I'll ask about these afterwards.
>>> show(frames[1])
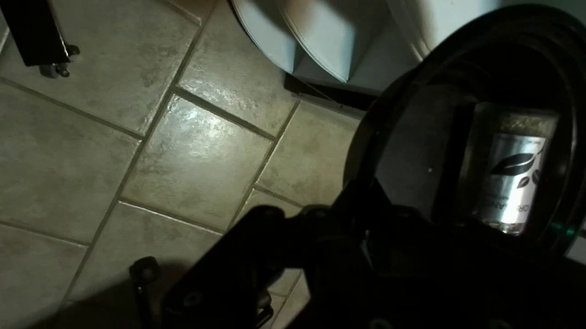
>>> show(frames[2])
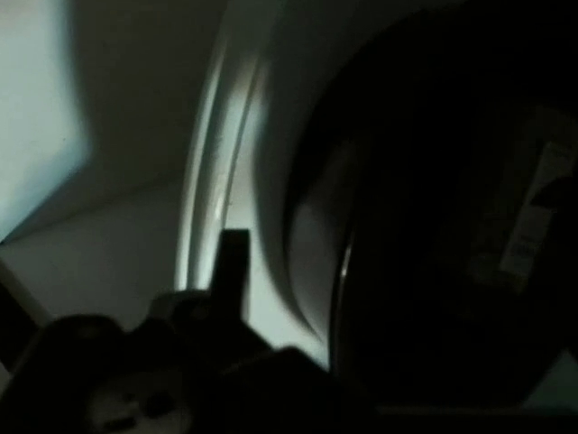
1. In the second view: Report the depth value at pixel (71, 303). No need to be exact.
39 centimetres
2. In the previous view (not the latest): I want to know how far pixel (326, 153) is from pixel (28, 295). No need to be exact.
85 centimetres
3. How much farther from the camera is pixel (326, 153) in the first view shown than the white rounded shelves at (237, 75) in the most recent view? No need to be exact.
81 centimetres
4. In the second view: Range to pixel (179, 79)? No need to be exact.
48 centimetres
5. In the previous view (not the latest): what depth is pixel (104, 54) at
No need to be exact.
73 centimetres
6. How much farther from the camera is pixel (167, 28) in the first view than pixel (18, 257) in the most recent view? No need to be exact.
33 centimetres
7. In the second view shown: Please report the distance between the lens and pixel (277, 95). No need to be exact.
21 centimetres
